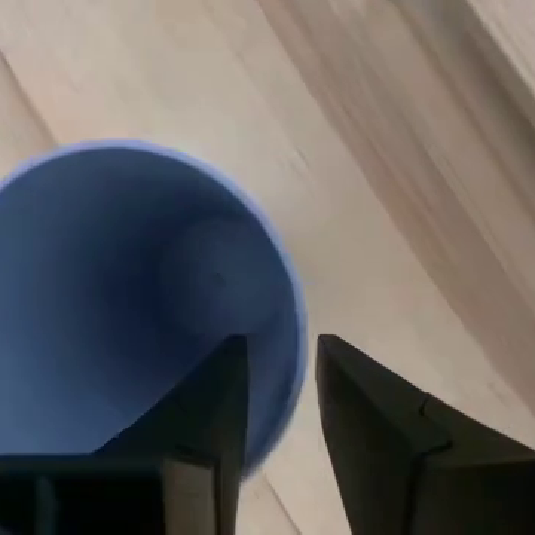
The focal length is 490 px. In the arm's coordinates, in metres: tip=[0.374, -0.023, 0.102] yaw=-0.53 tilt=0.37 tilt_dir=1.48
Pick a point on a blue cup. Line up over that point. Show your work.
Blue cup: at (176, 277)
Going straight down, the gripper lands at: (307, 307)
Error right in the image: about -0.059 m
Error up in the image: about 0.013 m
Image right, in the arm's axes = (cos(yaw), sin(yaw)) = (cos(-0.53), sin(-0.53)) = (0.863, -0.506)
Image up, in the arm's axes = (-sin(yaw), cos(yaw)) = (0.506, 0.863)
Move = error right * image right + error up * image up = -0.059 * (0.863, -0.506) + 0.013 * (0.506, 0.863) = (-0.044, 0.041) m
Goal = tip + move = (0.374, -0.023) + (-0.044, 0.041) = (0.330, 0.018) m
Distance to move = sqrt((-0.044)^2 + 0.041^2) = 0.060 m
Already lined up (within 0.02 m)? 0.060 >= 0.02, so no
